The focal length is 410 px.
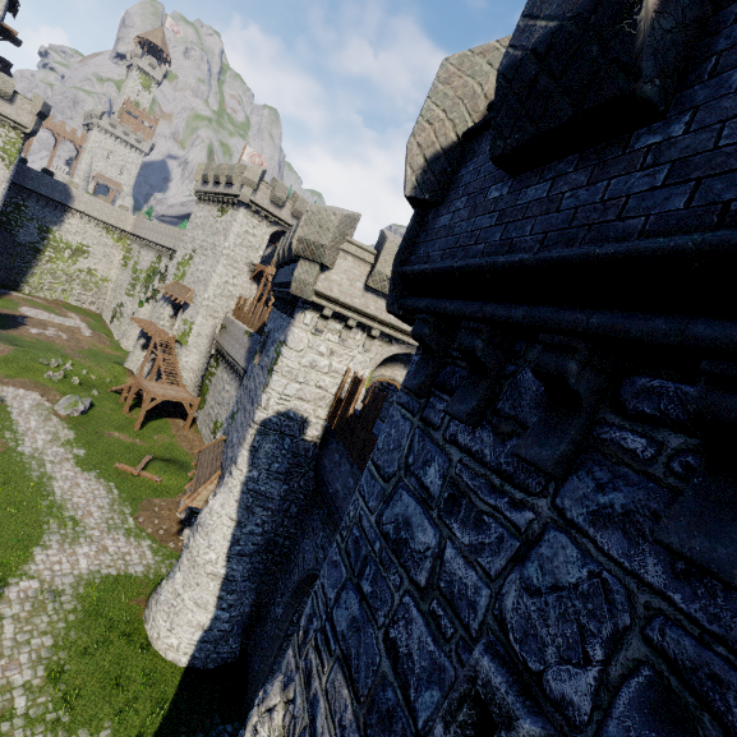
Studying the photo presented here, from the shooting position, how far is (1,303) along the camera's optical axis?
150 ft

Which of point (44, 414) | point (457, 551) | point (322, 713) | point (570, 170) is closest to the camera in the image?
point (570, 170)

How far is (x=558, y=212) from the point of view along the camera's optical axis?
284cm

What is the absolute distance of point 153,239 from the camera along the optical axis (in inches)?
2092

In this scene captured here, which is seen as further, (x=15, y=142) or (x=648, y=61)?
(x=15, y=142)

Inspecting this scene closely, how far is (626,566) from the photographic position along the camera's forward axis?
7.11 feet

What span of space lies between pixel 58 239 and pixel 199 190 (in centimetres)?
2905

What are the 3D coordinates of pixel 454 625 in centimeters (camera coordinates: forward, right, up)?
(305, 62, -186)

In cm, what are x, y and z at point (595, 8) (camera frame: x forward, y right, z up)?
(241, 135, 215)

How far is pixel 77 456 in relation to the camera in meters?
24.6

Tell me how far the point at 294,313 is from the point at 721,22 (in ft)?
46.0

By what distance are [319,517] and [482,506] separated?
12628 millimetres

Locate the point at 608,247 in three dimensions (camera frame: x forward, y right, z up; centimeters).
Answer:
(227, 131, 67)

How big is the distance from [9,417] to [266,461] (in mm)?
21769

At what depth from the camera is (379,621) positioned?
12.7 feet

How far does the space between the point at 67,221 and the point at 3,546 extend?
177 ft

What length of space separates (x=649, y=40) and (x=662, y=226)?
1.04m

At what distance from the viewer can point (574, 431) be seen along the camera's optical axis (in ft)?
8.47

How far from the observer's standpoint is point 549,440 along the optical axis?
8.76 ft

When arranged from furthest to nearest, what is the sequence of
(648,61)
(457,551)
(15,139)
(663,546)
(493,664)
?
(15,139) → (457,551) → (493,664) → (648,61) → (663,546)

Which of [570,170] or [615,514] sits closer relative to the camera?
[615,514]

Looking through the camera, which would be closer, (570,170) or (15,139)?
(570,170)

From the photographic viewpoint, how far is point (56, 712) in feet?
39.0
